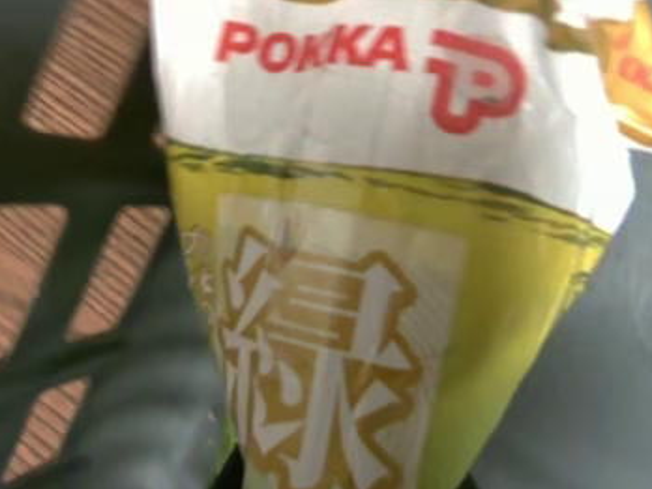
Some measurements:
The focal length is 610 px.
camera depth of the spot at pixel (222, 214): 2.6 inches
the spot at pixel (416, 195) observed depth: 2.3 inches
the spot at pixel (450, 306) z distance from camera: 2.4 inches
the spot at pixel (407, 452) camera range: 2.4 inches
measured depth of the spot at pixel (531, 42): 2.4 inches
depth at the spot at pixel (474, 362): 2.5 inches
